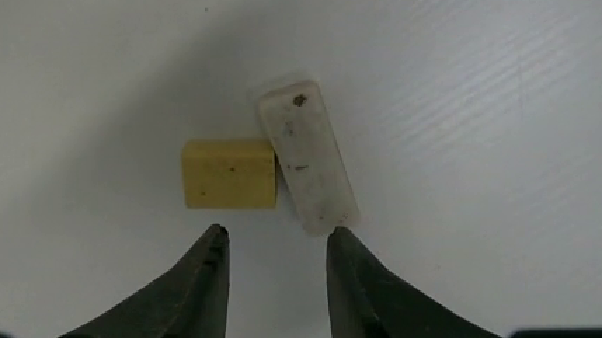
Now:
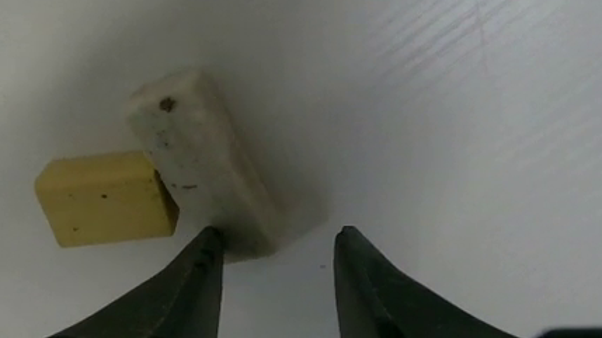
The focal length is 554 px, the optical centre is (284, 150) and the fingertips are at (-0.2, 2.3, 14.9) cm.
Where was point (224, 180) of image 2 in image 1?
[330, 163]
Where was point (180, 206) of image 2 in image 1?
[288, 184]
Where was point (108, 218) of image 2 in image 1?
[230, 188]
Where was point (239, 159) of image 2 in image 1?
[338, 150]
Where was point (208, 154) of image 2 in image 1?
[321, 142]
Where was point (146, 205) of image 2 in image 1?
[262, 181]
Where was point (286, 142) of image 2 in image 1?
[371, 143]
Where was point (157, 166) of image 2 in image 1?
[278, 150]
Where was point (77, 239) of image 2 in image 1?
[202, 202]
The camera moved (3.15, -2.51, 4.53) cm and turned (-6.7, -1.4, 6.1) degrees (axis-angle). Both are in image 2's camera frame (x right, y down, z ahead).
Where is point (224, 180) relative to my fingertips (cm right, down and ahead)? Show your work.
Match in image 1: (330, 163)
Lens distortion: small
Without the rotation = (330, 163) rotated by (6.7, 1.4, -6.1) degrees = (342, 92)
Parallax in x = 342 - 224 = 118 px
Pixels from centre = 342 - 284 = 58 px
Depth = (focal length × move right - pixels from centre × move ahead) / parallax = (554 × 3.15 - 58 × 4.53) / 118 = (1745.1 - 262.74) / 118 = 1482.36 / 118 = 12.6 cm
Right of the camera = (x - centre x) × depth / focal length = (224 - 284) × 12.6 / 554 = -1.4 cm
Down from the camera = (y - centre y) × depth / focal length = (180 - 150) × 12.6 / 554 = 0.7 cm
Offset = (right, down, depth) - fingertips = (-1.4, 0.7, 12.6) - (-0.2, 2.3, 14.9) = (-1.2, -1.6, -2.3) cm
Between the fingers? no
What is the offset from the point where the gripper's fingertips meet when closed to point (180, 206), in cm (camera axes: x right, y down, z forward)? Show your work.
Match in image 1: (288, 184)
Lens distortion: small
Without the rotation = (288, 184) rotated by (6.7, 1.4, -6.1) degrees = (302, 118)
Parallax in x = 302 - 180 = 122 px
Pixels from centre = 302 - 284 = 18 px
Depth = (focal length × move right - pixels from centre × move ahead) / parallax = (554 × 3.15 - 18 × 4.53) / 122 = (1745.1 - 81.54) / 122 = 1663.56 / 122 = 13.6 cm
Right of the camera = (x - centre x) × depth / focal length = (180 - 284) × 13.6 / 554 = -2.6 cm
Down from the camera = (y - centre y) × depth / focal length = (206 - 150) × 13.6 / 554 = 1.4 cm
Offset = (right, down, depth) - fingertips = (-2.6, 1.4, 13.6) - (-0.2, 2.3, 14.9) = (-2.4, -0.9, -1.3) cm
Between the fingers? maybe
